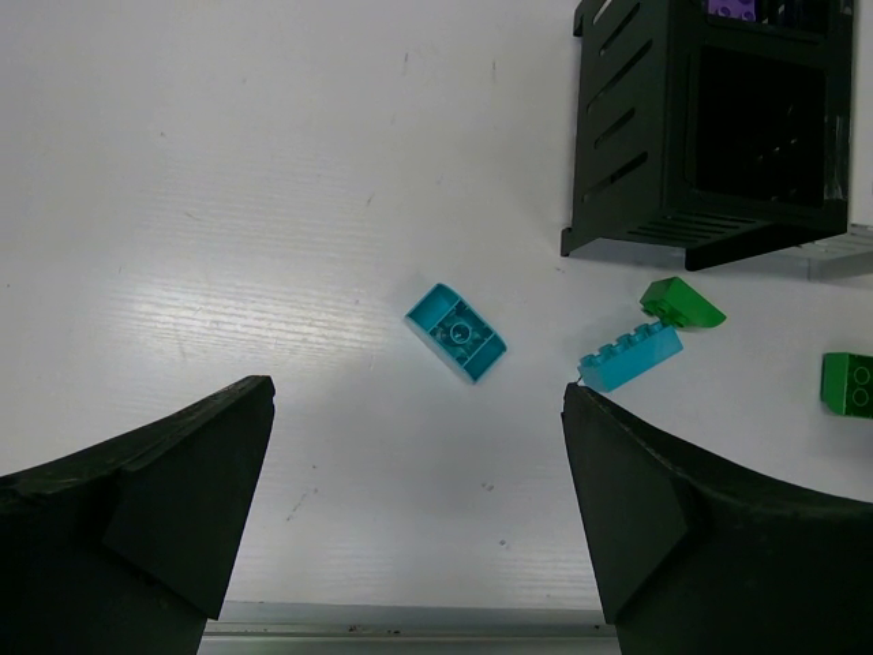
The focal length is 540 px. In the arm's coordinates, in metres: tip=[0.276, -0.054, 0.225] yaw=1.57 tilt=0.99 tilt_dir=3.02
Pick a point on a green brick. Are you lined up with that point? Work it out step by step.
Green brick: at (847, 374)
Where the gripper would land if lowered straight down: (373, 386)
Offset right in the image ~ 0.351 m
Offset up in the image ~ 0.011 m
Image right, in the arm's axes = (cos(yaw), sin(yaw)) = (cos(1.57), sin(1.57)) = (0.001, 1.000)
Image up, in the arm's axes = (-sin(yaw), cos(yaw)) = (-1.000, 0.001)
Move = offset right * image right + offset up * image up = 0.351 * (0.001, 1.000) + 0.011 * (-1.000, 0.001) = (-0.011, 0.351) m
Target = tip + move = (0.276, -0.054) + (-0.011, 0.351) = (0.265, 0.297) m
Distance to move = sqrt((-0.011)**2 + 0.351**2) = 0.351 m
Lined up (within 0.02 m)? 0.351 >= 0.02, so no
